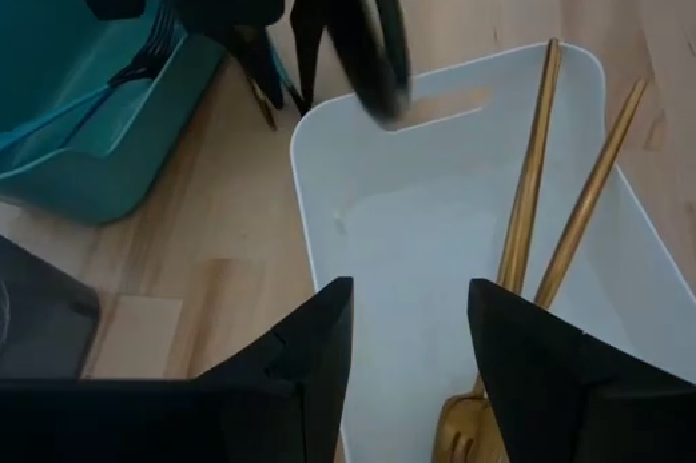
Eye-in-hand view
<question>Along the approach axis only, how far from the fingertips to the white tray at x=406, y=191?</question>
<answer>15.3 cm</answer>
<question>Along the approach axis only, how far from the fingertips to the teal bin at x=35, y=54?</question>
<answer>25.5 cm</answer>
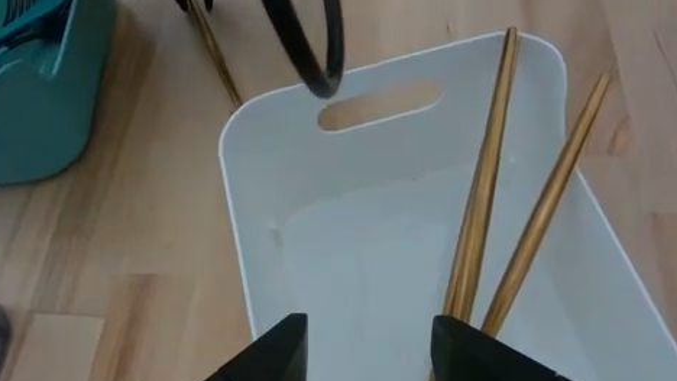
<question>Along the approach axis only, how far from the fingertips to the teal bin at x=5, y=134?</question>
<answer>15.1 cm</answer>
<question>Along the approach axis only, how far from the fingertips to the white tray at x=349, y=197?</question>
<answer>15.5 cm</answer>
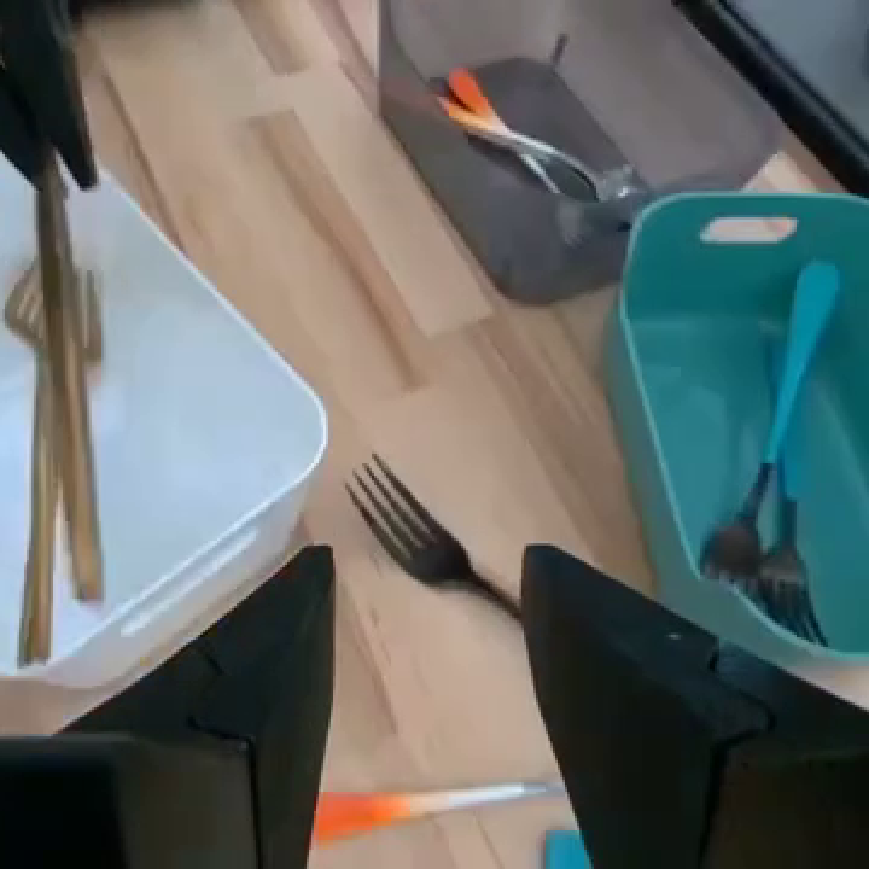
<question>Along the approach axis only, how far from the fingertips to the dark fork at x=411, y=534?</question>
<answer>20.9 cm</answer>
